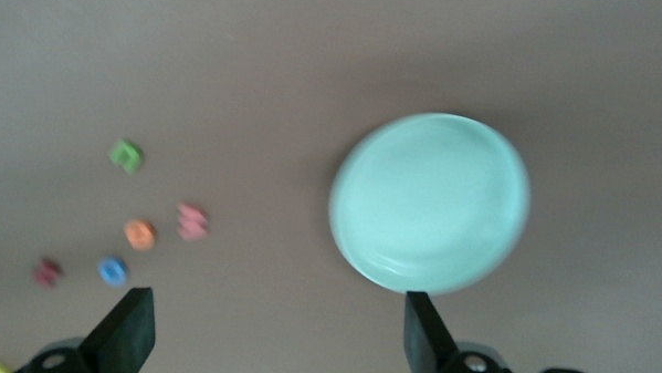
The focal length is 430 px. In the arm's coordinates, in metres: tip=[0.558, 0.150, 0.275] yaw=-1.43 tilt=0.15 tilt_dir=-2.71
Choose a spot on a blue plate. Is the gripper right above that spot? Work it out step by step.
Blue plate: at (430, 197)
Where the gripper would land: (285, 132)
Offset right in the picture ≈ 0.151 m
Offset up in the picture ≈ -0.072 m
Picture right, in the arm's axes = (cos(yaw), sin(yaw)) = (cos(-1.43), sin(-1.43)) = (0.140, -0.990)
Picture up, in the arm's axes = (-sin(yaw), cos(yaw)) = (0.990, 0.140)
Move = offset right × picture right + offset up × picture up = 0.151 × (0.140, -0.990) + (-0.072) × (0.990, 0.140) = (-0.050, -0.160) m
New position = tip + move = (0.558, 0.150) + (-0.050, -0.160) = (0.508, -0.010) m
Length of the move = √((-0.050)² + (-0.160)²) = 0.168 m
Lined up (within 0.02 m)? 0.168 ≥ 0.02, so no
